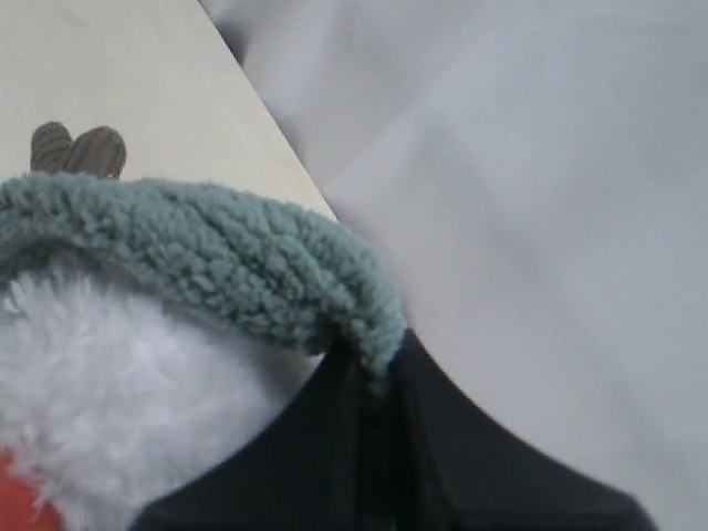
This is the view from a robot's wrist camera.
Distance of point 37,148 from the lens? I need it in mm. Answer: roughly 200 mm
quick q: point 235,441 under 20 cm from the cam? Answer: yes
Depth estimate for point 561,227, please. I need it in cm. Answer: roughly 33.5 cm
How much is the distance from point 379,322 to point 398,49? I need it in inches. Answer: roughly 11.9 in
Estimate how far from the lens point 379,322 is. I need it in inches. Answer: roughly 4.2 in
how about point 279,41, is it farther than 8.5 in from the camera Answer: yes
